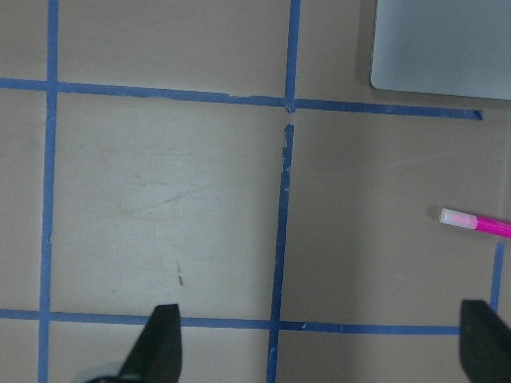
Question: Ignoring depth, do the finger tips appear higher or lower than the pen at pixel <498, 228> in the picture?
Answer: Lower.

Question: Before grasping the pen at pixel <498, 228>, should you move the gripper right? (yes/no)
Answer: Yes.

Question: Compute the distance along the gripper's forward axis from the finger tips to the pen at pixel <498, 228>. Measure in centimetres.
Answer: 32.6 centimetres.

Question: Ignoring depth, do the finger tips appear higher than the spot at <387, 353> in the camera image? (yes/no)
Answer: Yes.

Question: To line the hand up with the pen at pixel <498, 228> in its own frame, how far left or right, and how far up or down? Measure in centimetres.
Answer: 21.7 centimetres right; 6.6 centimetres down.

